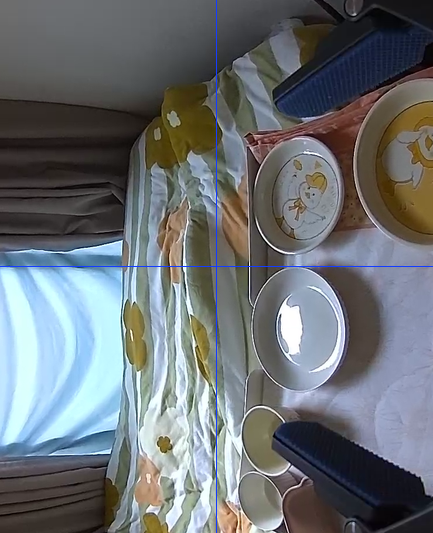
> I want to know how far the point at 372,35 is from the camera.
~6.7 cm
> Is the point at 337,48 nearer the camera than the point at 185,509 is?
yes
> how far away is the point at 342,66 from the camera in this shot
~8.3 cm
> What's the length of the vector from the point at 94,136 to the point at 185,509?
~150.3 cm
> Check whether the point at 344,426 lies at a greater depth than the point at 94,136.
no
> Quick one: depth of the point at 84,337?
~154.6 cm
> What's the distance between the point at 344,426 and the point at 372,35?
~47.3 cm
